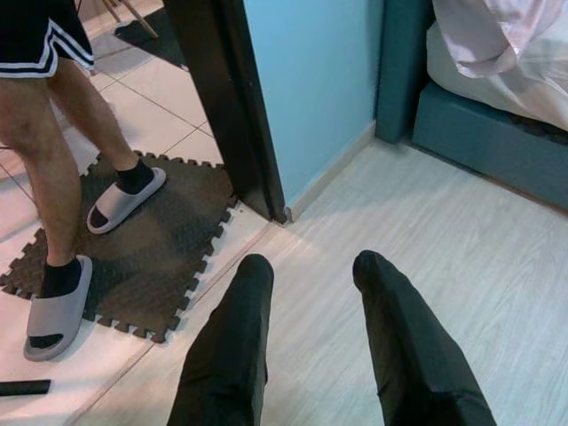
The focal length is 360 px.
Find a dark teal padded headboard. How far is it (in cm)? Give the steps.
Pixel: (401, 49)
Edges: (380, 69), (426, 72)
Apparent size = √((426 − 380)² + (72 − 69)²) = 46 px
True size ≈ 11.4 cm
Distance from the camera = focal length × true size ÷ apparent size = 360 × 11.4 ÷ 46 = 89.2 cm
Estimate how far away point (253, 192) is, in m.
0.915
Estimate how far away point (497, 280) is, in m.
0.831
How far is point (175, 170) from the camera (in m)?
1.108
